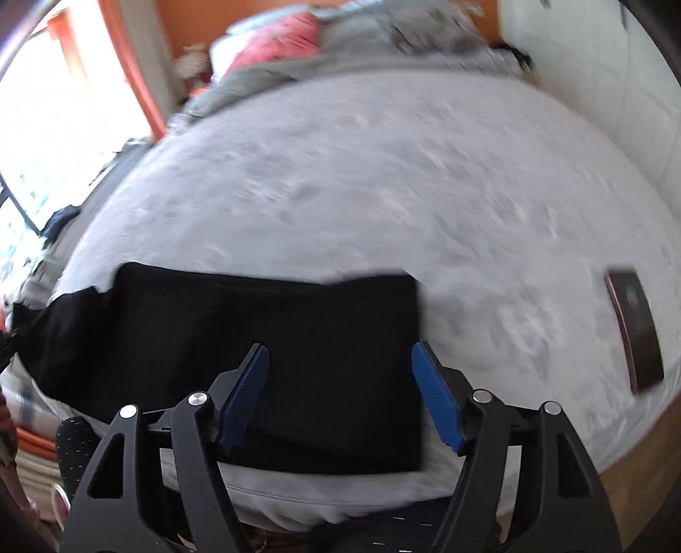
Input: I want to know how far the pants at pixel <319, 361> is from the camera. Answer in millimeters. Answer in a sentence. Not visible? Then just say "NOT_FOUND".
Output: Along the camera's viewing axis, the pants at pixel <319, 361> is 196 millimetres out.
